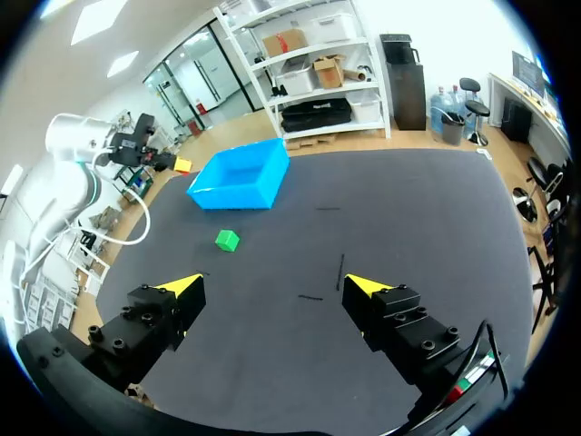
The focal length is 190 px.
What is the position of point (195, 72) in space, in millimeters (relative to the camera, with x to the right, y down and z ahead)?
(-1788, -2952, 2980)

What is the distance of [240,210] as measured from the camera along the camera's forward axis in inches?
17.25

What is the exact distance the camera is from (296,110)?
1.80 m

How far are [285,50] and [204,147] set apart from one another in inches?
93.23

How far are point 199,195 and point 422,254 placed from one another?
0.47 meters

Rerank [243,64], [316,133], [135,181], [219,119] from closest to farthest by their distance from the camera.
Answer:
[243,64] → [316,133] → [135,181] → [219,119]

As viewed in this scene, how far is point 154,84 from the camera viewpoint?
3.21 meters

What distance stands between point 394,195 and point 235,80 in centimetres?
394.5

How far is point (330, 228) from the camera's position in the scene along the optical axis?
0.32 metres

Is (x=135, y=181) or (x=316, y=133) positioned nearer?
(x=316, y=133)

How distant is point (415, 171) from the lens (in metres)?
0.32

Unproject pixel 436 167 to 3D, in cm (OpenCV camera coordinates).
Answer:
(32.8, -9.3, 29.8)

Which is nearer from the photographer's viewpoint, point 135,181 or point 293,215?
point 293,215

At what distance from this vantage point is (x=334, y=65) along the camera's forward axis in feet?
3.75

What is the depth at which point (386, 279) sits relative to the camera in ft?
0.73

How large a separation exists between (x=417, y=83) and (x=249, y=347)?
2.01 m

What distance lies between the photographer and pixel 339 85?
1.28 meters

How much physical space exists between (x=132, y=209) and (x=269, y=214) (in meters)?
3.87

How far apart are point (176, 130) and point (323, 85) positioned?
4.06 m

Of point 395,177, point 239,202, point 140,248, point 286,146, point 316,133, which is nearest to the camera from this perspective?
point 395,177

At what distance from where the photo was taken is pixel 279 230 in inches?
14.05

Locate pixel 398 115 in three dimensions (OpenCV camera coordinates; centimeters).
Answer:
(114.9, -93.6, 144.8)

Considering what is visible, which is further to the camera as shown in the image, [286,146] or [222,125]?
[222,125]
